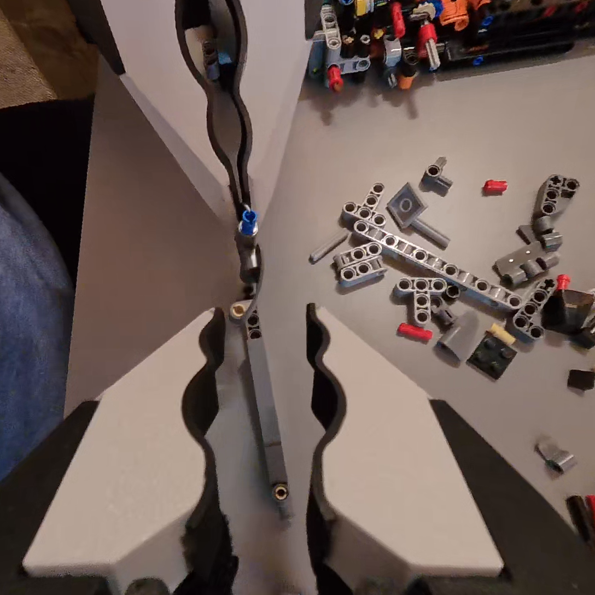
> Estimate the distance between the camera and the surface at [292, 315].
It's about 0.221 meters away.
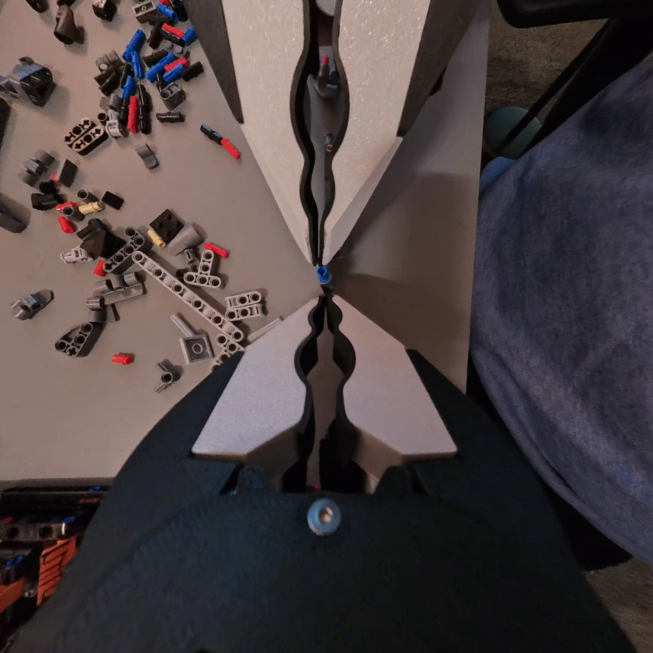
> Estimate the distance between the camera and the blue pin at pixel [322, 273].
It's about 0.138 meters away.
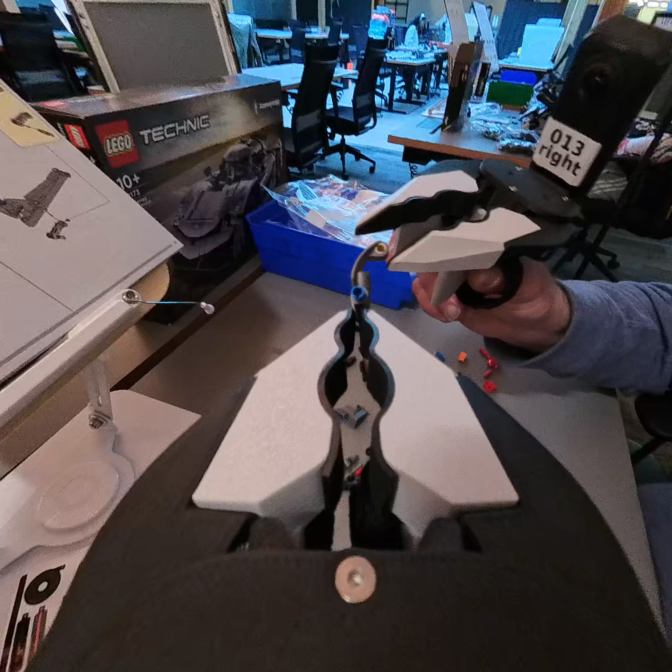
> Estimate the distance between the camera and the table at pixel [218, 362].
It's about 0.464 meters away.
